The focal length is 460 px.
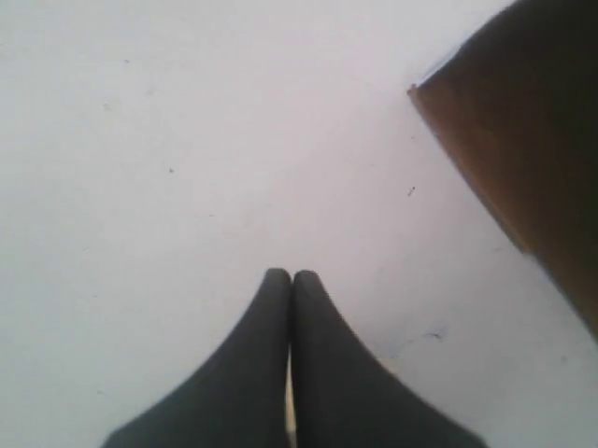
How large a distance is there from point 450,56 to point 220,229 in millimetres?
149

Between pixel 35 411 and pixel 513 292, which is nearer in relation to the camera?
pixel 35 411

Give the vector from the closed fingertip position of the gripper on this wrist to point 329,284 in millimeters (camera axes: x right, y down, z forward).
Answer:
(15, 5, 94)

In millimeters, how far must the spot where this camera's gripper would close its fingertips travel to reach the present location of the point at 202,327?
92

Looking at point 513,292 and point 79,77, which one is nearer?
point 79,77

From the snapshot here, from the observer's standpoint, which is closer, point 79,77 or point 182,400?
point 182,400

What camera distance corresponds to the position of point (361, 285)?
218 mm

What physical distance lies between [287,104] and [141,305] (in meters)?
0.112

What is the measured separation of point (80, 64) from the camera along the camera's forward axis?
0.663 ft

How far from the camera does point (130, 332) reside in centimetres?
19.3

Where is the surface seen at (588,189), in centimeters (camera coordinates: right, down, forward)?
(15.5, -0.8, 24.9)

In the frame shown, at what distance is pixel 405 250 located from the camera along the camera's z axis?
0.225m

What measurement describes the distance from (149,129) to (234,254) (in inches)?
2.66

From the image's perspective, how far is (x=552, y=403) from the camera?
23.1 cm

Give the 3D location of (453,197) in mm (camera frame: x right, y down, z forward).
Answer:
(79, -4, 234)

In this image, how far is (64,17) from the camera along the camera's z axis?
7.99 inches

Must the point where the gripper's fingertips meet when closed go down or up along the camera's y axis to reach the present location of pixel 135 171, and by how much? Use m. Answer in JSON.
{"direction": "up", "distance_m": 0.047}

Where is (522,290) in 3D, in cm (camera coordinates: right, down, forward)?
(11.4, 4.4, 23.6)

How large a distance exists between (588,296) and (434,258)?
0.285ft

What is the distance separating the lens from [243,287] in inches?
8.09

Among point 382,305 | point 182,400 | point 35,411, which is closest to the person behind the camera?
point 182,400

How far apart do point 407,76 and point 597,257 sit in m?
0.138

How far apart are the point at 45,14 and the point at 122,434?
199mm

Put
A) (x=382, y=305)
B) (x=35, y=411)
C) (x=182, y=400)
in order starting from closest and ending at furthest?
1. (x=182, y=400)
2. (x=35, y=411)
3. (x=382, y=305)

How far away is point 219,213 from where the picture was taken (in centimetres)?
20.7

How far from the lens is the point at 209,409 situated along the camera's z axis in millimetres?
67

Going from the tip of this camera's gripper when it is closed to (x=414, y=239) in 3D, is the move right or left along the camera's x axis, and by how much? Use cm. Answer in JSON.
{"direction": "right", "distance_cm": 5.8}
